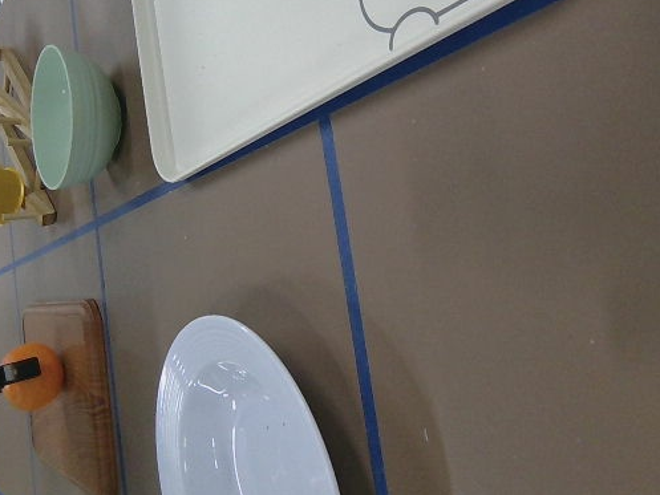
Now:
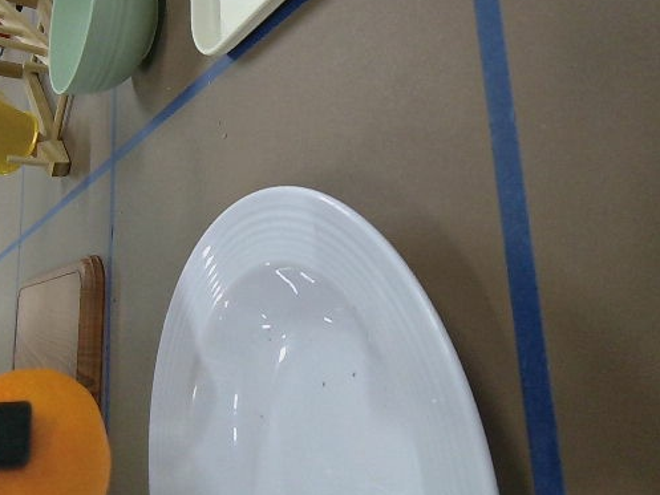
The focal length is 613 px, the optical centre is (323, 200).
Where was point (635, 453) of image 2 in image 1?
[415, 479]
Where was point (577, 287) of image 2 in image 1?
[388, 391]
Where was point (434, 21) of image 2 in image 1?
[312, 211]
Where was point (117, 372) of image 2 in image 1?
[122, 393]
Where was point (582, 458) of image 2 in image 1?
[395, 480]
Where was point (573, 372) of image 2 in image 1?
[389, 436]
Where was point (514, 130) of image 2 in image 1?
[357, 295]
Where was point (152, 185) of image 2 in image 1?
[132, 255]
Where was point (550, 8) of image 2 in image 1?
[369, 229]
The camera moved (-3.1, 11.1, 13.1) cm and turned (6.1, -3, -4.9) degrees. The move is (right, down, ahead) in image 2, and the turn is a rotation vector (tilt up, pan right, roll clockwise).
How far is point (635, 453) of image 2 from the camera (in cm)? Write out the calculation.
Same point in image 1: (415, 479)
Lens distortion: small
Corrected for the turn = (415, 479) rotated by (-6.1, 3, 4.9) degrees = (426, 574)
Parallax in x = 426 - 635 = -209 px
Pixels from centre = 426 - 323 = 103 px
Depth = (focal length · move right - pixels from centre · move ahead) / parallax = (613 · (-3.1) - 103 · 13.1) / (-209) = (-1900.3 - 1349.3) / (-209) = -3249.6 / (-209) = 15.5 cm
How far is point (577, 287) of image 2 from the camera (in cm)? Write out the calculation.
Same point in image 1: (388, 391)
Lens distortion: small
Corrected for the turn = (388, 391) rotated by (-6.1, 3, 4.9) degrees = (404, 473)
Parallax in y = 473 - 287 = 186 px
Pixels from centre = 473 - 200 = 273 px
Depth = (focal length · move down - pixels from centre · move ahead) / parallax = (613 · 11.1 - 273 · 13.1) / 186 = (6804.3 - 3576.3) / 186 = 3228 / 186 = 17.4 cm
